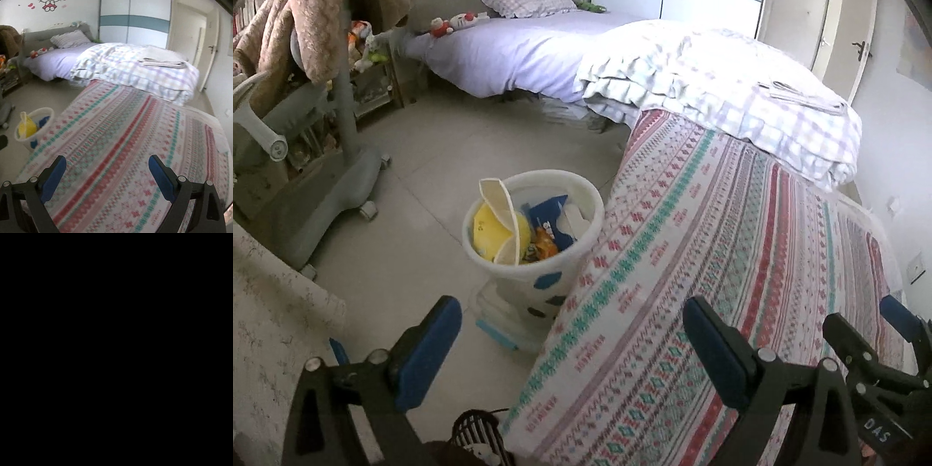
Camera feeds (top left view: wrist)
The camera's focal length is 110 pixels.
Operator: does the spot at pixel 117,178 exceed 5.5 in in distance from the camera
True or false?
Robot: True
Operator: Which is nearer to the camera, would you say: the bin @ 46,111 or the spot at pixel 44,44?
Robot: The bin @ 46,111
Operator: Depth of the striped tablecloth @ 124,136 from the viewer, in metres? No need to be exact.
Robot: 0.31 m
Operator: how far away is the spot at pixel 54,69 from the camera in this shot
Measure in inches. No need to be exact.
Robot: 32 in
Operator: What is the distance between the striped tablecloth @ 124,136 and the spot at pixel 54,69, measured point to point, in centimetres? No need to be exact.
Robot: 89 cm
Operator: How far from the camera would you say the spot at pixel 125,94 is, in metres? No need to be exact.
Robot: 0.48 m
